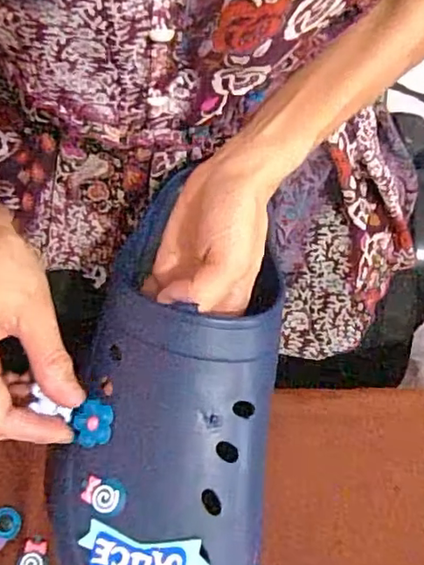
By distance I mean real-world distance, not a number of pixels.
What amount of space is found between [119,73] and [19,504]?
10.78 inches

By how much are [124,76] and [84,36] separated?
0.128 feet

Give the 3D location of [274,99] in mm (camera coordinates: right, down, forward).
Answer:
(38, -114, 352)

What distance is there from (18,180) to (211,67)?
8.75 inches

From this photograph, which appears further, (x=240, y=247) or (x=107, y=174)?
(x=107, y=174)

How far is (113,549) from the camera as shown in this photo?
0.931ft

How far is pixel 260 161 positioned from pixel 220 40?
0.232 ft

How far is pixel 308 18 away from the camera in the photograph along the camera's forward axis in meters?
0.274

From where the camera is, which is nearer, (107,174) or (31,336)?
(31,336)

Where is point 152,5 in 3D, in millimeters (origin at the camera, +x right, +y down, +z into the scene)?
(-29, -133, 267)

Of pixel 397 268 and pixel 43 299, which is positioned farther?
pixel 397 268

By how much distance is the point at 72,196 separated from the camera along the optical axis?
0.452 metres

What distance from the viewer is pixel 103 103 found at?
35.0 cm

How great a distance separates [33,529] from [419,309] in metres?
0.445

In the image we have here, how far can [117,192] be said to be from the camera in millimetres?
457

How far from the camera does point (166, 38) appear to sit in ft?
0.943

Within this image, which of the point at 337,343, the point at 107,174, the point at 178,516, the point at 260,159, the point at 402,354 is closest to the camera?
the point at 178,516

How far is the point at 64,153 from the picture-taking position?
0.435 meters

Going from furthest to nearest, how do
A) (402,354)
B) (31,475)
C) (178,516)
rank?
(402,354) > (31,475) > (178,516)

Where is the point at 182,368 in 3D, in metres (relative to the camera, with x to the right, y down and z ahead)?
(-0.016, 0.047, 0.312)

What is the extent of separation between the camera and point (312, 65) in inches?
14.07

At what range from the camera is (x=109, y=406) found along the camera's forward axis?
311 mm

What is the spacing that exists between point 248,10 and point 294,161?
0.098 meters
